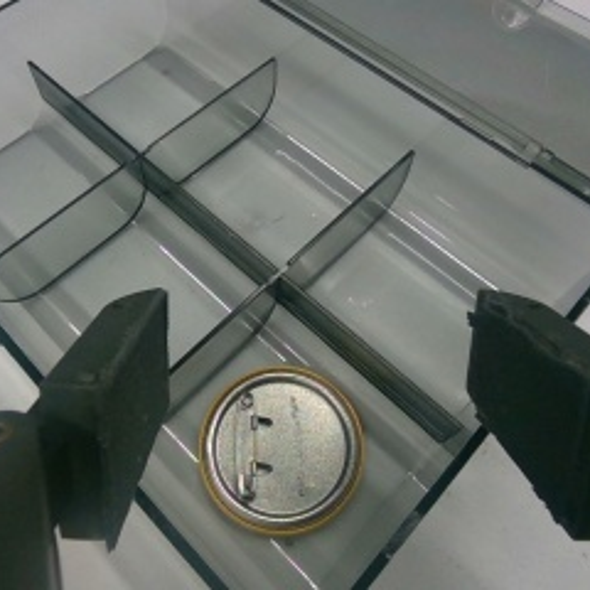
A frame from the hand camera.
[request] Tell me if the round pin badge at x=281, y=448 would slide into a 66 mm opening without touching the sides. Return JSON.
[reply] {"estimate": true}
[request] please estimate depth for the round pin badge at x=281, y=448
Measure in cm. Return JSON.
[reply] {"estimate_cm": 14.1}
